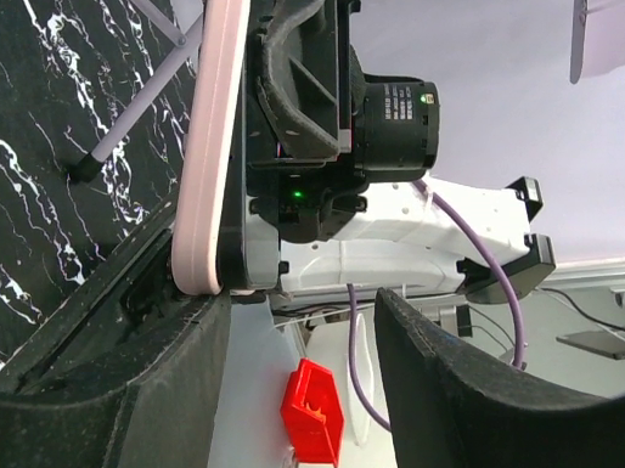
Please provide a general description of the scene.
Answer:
The view shows white and black robotic equipment with a purple cable, seen past two dark fingers at the bottom of the image. A black surface with white marble-like veining lies on the left, with a thin grey leg or rod resting on it. A bright red object sits near the bottom, and a pale wall fills much of the upper right.
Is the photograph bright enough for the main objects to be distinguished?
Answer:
Yes, the lighting is sufficient for the main objects to be distinguished.
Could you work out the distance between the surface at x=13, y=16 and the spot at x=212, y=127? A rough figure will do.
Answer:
38 centimeters
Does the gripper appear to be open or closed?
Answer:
The gripper appears to be open, as there is a visible gap between its two dark fingers.
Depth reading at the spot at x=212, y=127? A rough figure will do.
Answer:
Looks like 12 centimeters.
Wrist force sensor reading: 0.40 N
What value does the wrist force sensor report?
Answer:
The wrist force sensor reports 0.40 N.
